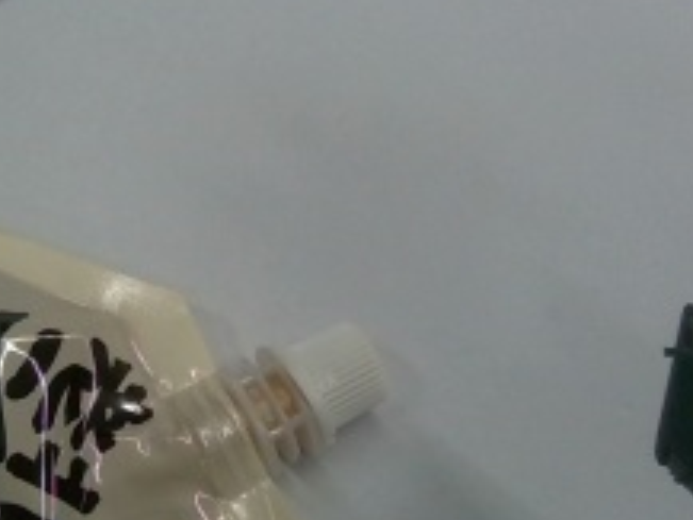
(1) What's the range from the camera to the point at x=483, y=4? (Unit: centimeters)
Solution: 20.9 centimeters.
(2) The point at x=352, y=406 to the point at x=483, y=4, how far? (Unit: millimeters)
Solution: Just about 135 millimeters.
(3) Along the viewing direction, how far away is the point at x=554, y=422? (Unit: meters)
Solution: 0.141 meters or so.
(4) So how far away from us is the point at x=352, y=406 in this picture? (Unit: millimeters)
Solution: It's 126 millimeters away.
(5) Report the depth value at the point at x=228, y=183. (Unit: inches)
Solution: Close to 6.5 inches.
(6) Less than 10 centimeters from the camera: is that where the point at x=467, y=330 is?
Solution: No
